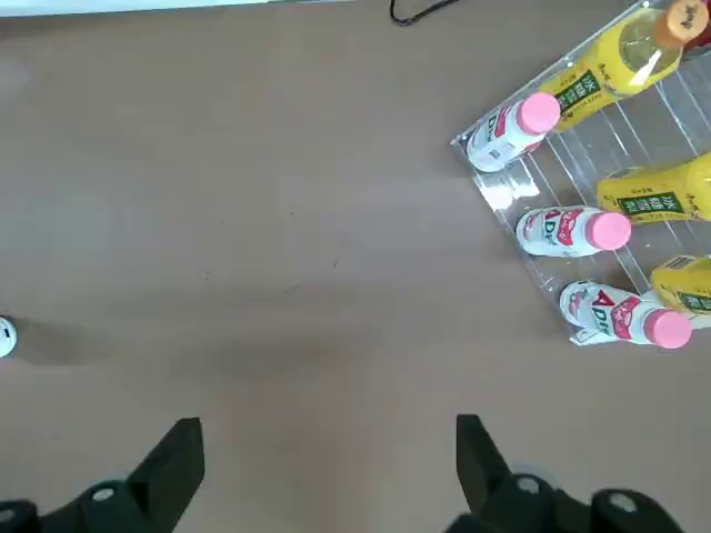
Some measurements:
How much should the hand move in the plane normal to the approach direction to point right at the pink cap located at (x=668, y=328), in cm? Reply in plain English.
Move 32.0 centimetres to the right and 3.7 centimetres down.
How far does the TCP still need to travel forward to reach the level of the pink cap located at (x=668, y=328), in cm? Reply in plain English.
27.1 centimetres or so.
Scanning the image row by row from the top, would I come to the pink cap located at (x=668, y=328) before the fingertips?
Yes.
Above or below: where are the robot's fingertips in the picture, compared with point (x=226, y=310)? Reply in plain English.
In the picture, the robot's fingertips are below point (x=226, y=310).
